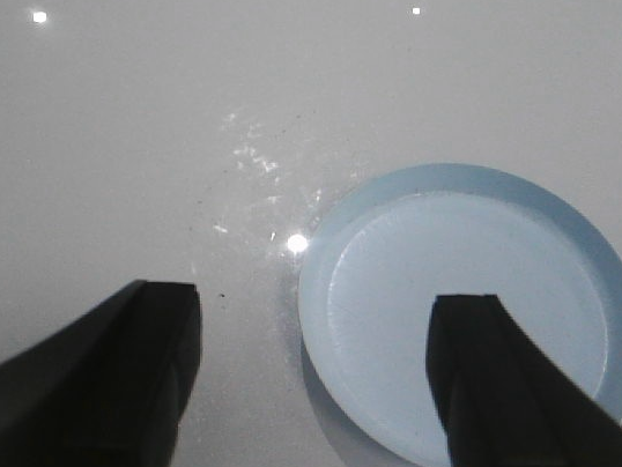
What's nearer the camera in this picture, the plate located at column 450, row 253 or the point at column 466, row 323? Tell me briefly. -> Should be the point at column 466, row 323.
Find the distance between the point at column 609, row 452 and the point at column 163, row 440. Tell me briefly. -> Close to 6 centimeters.
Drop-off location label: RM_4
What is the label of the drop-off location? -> The drop-off location label is RM_4.
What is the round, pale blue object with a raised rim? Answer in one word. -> Plate
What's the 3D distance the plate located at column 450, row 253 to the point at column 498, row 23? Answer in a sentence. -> The distance is about 23 centimeters.
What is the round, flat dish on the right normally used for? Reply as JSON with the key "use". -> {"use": "serving or holding food"}
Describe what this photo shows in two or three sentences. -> A pale, bluish round plate with nothing on it rests on a plain greyish surface. Two dark, blurry gripper fingers reach in from the bottom of the view. Bright spots of light reflect off the surface.
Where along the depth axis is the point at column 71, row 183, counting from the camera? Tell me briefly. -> Looks like 38 centimeters.
